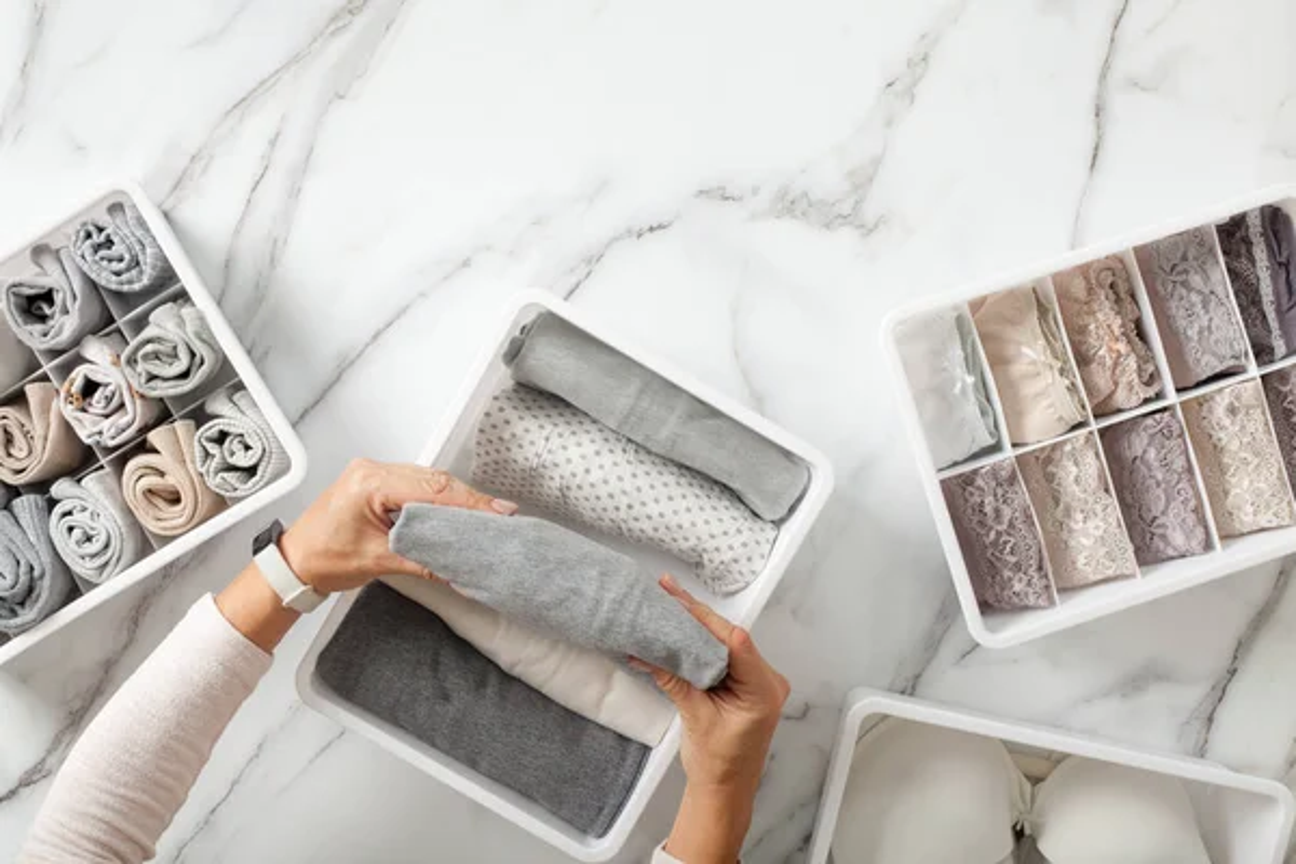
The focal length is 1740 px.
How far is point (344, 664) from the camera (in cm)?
113.8
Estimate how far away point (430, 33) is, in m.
1.210
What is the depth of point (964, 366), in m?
1.161
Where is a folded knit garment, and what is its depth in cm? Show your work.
Position in the image: (560, 586)
Edges: (400, 517), (724, 659)
Apparent size = sqrt((724 - 400)^2 + (659 - 517)^2) = 354 px
Real size ≈ 21.6 cm
Depth = focal length * real size / apparent size = 1740 * 21.6 / 354 = 106.2 cm
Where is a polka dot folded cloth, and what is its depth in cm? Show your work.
Position in the image: (616, 487)
Edges: (480, 422), (767, 558)
Apparent size = sqrt((767 - 480)^2 + (558 - 422)^2) = 318 px
Real size ≈ 20.9 cm
Depth = focal length * real size / apparent size = 1740 * 20.9 / 318 = 114.4 cm
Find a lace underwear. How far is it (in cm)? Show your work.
Position in the image: (1193, 307)
Edges: (1173, 236), (1212, 376)
Apparent size = sqrt((1212 - 1173)^2 + (376 - 236)^2) = 145 px
Real size ≈ 9.7 cm
Depth = focal length * real size / apparent size = 1740 * 9.7 / 145 = 116.4 cm
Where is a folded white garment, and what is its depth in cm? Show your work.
Position in the image: (549, 664)
Edges: (387, 577), (668, 726)
Apparent size = sqrt((668 - 387)^2 + (726 - 577)^2) = 318 px
Real size ≈ 21.1 cm
Depth = focal length * real size / apparent size = 1740 * 21.1 / 318 = 115.5 cm
